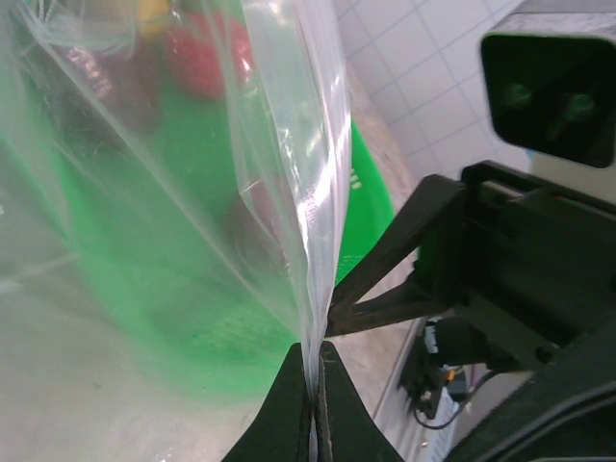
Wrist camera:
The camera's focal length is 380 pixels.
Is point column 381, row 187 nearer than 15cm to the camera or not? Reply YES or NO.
NO
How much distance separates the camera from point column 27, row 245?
21.8cm
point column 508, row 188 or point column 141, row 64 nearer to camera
Point column 508, row 188
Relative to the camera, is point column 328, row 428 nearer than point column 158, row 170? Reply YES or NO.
YES
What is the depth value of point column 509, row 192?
15.0cm
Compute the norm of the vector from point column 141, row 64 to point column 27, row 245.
16.8cm
